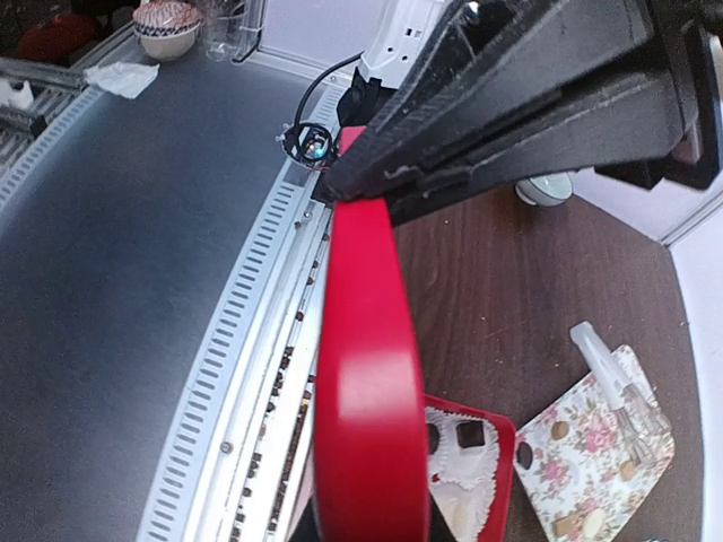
Q1. The surface at (111, 491) to the surface at (672, 324), how far? Tell me briefly.
A1. roughly 35.3 inches

Q2. what is distance of the surface at (111, 491) to the camera
Tell me briefly.
A2. The camera is 9.8 inches from the surface at (111, 491).

Q3. Can you tell how far the surface at (360, 342) is from the camera? Tell me briefly.
A3. I'd estimate 2.1 inches.

Q4. Give me the direct distance from the surface at (360, 342) to the surface at (498, 146). Tell me briefly.
A4. ~1.8 inches

Q5. What depth does the camera see the surface at (494, 509) at? Tell me briefly.
A5. I'd estimate 11.9 inches.

Q6. Q: distance between the surface at (635, 525) and the surface at (494, 509)? Tell me briefly.
A6. Looks like 11.6 inches.

Q7. How far off is the surface at (498, 146) from whoever took this picture? Tell me briefly.
A7. I'd say 2.7 inches.

Q8. So which is further, the surface at (635, 525) or the surface at (672, 324)? Tell me briefly.
A8. the surface at (672, 324)

